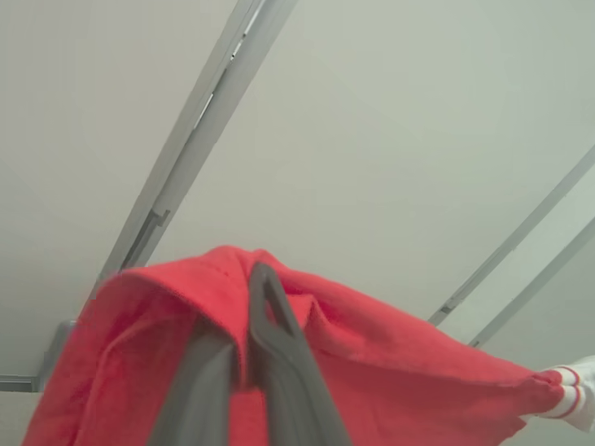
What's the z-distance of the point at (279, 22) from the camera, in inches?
Somewhere near 21.7 inches.
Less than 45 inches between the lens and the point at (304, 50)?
yep
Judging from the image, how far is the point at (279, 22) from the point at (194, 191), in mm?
That's roughly 284 millimeters.
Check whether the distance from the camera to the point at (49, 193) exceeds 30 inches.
nope
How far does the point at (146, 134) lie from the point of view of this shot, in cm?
Roughly 54.8 centimeters from the viewpoint.
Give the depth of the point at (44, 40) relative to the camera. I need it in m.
About 0.423 meters from the camera.
